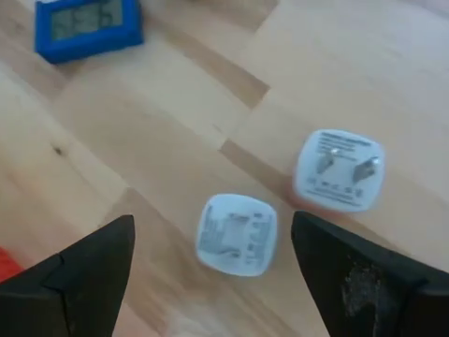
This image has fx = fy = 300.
how wide the white power adapter at 340,171 is? Reply in plain English.
Answer:
Best guess: 0.030 m.
Let me know the depth of the white power adapter at 340,171. Reply in plain English.
Answer:
0.111 m.
